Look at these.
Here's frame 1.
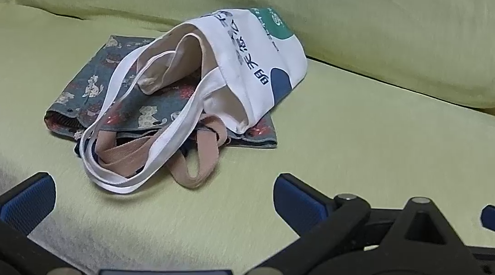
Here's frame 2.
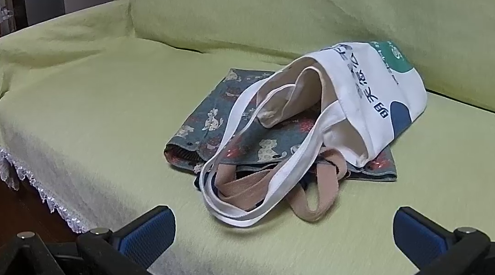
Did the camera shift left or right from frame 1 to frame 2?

Left

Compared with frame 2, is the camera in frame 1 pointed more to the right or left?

Right

